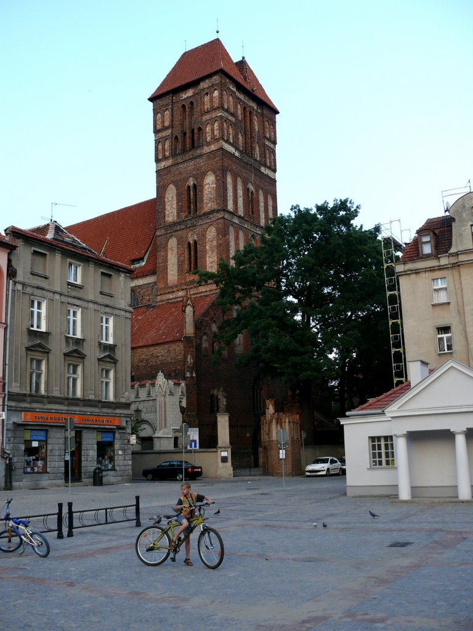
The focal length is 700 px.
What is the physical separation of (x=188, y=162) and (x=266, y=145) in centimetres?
847

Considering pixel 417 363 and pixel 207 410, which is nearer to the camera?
pixel 417 363

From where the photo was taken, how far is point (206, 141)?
57906 millimetres

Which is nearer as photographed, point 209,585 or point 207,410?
point 209,585

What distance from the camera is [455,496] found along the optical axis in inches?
840

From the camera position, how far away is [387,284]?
39781mm

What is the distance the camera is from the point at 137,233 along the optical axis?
2510 inches

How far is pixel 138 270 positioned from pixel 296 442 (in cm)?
2456

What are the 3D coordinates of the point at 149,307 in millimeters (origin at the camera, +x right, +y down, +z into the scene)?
(-7248, -640, 58469)

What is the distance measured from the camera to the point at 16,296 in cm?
3278

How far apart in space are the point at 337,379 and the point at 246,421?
31.4ft

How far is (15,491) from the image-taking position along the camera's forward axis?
30.0 meters

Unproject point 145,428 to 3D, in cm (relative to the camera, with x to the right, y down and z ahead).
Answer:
(-609, 757, 4709)

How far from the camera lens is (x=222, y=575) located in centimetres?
1020

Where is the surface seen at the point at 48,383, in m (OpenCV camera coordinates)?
(-9.07, 3.28, 33.91)

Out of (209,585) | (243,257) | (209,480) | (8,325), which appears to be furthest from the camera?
(243,257)

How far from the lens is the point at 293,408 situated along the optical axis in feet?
154

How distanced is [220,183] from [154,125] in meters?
10.4

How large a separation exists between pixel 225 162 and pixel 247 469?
24.4m

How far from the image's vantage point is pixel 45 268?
35.0m

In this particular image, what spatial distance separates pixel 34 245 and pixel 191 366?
17759 mm

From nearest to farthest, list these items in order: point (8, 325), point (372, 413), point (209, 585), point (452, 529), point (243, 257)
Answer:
point (209, 585) < point (452, 529) < point (372, 413) < point (8, 325) < point (243, 257)

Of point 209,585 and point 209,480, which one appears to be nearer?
point 209,585
